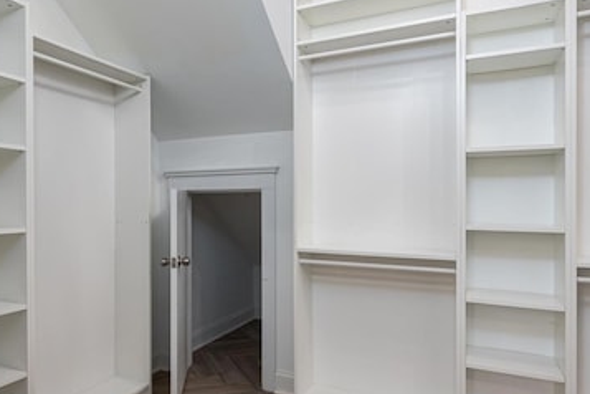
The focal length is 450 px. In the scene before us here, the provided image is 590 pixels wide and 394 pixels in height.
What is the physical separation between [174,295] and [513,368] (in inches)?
70.7

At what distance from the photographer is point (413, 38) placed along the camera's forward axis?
2539 millimetres

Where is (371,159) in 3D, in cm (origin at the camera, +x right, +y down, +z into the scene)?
(43, -22, 274)

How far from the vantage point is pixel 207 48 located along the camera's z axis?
2.62 metres

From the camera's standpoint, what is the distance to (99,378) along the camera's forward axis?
2690mm

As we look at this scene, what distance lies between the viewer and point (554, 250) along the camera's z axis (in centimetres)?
240

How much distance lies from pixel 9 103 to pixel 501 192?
8.19 feet

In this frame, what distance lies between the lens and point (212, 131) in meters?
3.17

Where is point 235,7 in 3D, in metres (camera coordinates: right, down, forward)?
(-0.33, -1.01, 2.38)

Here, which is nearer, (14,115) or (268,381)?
(14,115)

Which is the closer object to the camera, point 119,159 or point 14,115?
point 14,115

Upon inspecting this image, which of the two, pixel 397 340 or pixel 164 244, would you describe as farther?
pixel 164 244

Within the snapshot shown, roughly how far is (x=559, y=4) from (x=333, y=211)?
1491 millimetres

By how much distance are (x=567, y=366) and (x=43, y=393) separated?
2.63 m

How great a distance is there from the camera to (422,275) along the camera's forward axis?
2646 mm

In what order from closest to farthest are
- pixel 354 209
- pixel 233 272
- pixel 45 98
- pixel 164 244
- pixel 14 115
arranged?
pixel 14 115 → pixel 45 98 → pixel 354 209 → pixel 164 244 → pixel 233 272

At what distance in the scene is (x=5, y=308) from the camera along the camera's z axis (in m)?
1.84

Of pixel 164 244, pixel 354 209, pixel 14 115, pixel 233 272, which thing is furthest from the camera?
pixel 233 272

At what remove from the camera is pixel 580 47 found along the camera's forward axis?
2336 mm

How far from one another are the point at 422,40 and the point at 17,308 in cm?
245

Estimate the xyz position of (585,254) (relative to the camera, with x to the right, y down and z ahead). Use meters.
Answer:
(1.37, 0.28, 2.32)

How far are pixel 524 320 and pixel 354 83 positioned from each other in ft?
5.20

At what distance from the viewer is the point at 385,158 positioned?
8.90 feet
